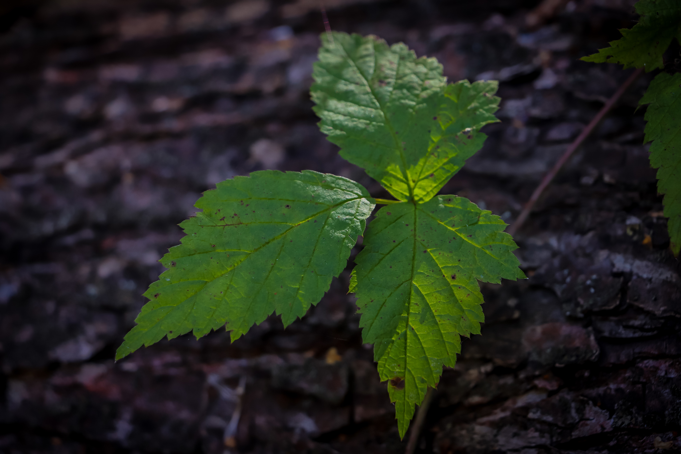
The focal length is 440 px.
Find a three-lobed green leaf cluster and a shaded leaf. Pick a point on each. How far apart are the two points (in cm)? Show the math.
Three-lobed green leaf cluster: at (329, 218), depth ≈ 11.7 cm
Shaded leaf: at (377, 105), depth ≈ 12.7 cm
Offset across the image ≈ 3.5 cm
Depth offset = 12.7 - 11.7 = 1.0 cm
Distance = √(offset across the image² + depth offset²) = √(3.5² + 1.0²) = 3.6 cm
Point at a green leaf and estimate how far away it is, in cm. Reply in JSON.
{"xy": [252, 254], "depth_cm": 11.3}
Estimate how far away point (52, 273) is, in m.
0.176
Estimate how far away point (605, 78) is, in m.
0.154
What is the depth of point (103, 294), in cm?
16.9
